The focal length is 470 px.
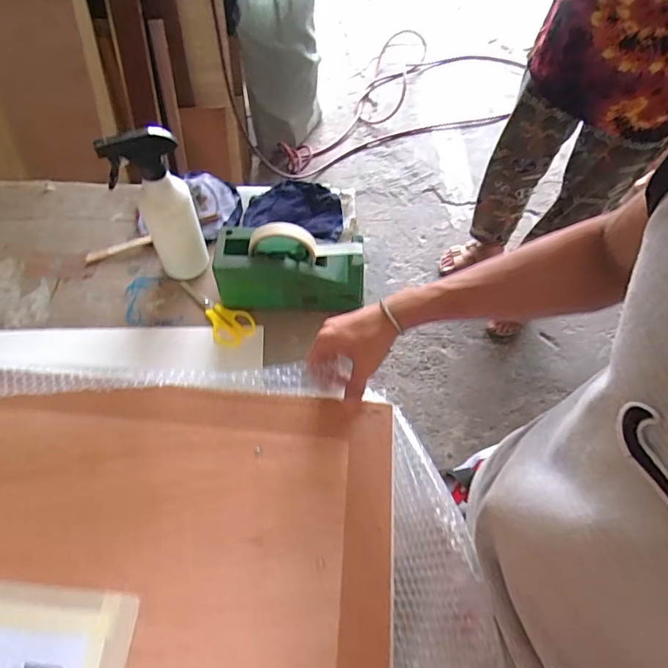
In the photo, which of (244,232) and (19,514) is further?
(244,232)

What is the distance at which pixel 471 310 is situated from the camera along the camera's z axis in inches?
18.81

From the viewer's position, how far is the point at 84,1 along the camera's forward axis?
1.148 meters

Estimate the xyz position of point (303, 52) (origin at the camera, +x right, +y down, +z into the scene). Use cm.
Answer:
(-11.8, -107.4, 174.0)

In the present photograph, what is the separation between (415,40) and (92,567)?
8.785 feet

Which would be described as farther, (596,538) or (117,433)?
(117,433)

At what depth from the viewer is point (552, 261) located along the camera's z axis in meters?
0.443

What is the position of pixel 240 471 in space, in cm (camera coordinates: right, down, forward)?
(-10.5, 15.2, 52.8)

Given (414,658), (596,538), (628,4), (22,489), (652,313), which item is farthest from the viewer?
(628,4)

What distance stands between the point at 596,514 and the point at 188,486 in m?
0.399

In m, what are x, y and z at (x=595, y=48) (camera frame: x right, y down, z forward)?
(0.472, -0.520, 0.859)

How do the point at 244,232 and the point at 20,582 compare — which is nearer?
the point at 20,582

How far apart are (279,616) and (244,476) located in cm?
13.8

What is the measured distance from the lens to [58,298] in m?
0.671

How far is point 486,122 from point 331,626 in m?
2.164

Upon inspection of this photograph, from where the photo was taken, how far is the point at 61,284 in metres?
0.689

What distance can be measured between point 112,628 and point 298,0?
1.875 m

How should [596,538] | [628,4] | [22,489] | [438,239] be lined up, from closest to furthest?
[596,538] < [22,489] < [628,4] < [438,239]

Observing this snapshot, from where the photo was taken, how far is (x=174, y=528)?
49.3 centimetres

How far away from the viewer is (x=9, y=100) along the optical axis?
4.972 feet

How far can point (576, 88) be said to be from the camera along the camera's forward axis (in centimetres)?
94.7

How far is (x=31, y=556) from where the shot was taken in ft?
1.544

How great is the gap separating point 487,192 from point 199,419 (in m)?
1.196
